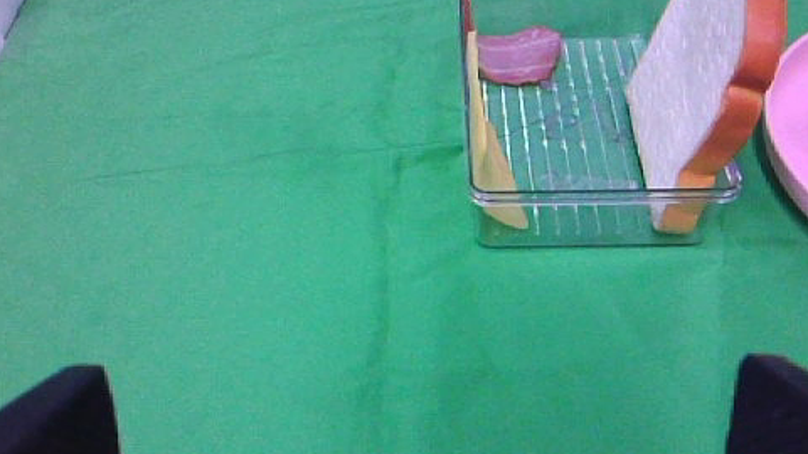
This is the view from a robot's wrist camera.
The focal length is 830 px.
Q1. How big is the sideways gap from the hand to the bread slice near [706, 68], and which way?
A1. right by 5.5 in

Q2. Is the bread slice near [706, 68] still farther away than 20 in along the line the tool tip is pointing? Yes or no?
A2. no

